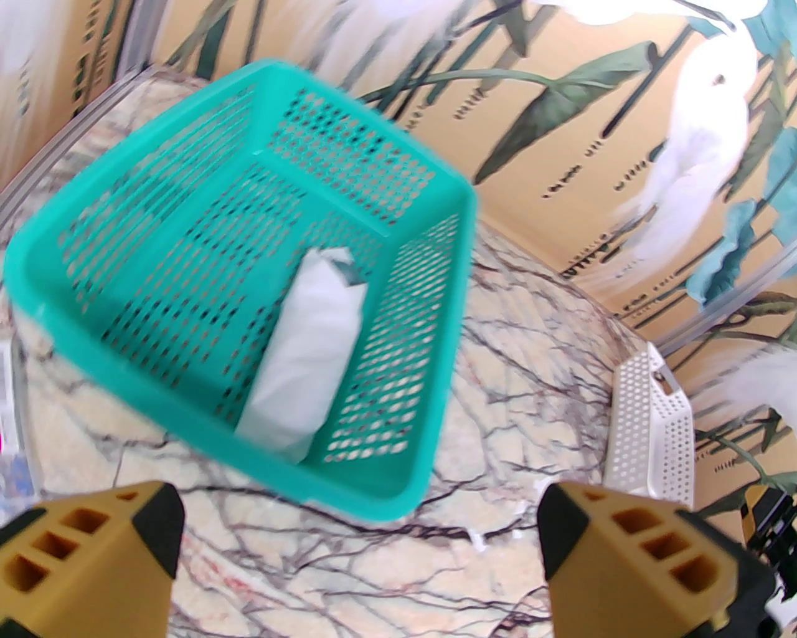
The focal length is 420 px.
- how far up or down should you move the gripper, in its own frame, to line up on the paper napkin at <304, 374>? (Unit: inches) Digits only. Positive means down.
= 3.7
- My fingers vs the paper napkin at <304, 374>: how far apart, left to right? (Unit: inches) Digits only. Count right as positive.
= -1.1
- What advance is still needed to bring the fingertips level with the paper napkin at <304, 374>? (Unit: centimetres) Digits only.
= 17.9
